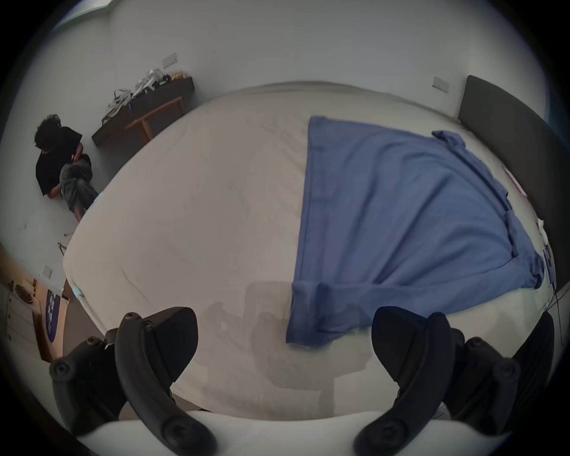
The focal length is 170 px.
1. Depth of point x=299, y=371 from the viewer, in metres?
roughly 0.113 metres
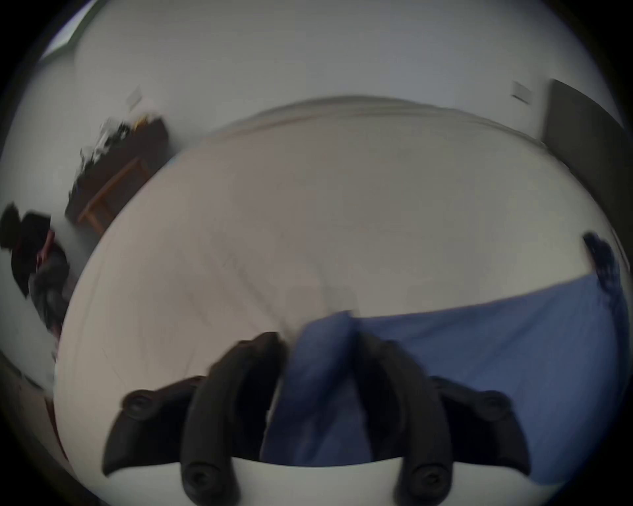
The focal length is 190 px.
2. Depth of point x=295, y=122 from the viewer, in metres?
roughly 0.416 metres
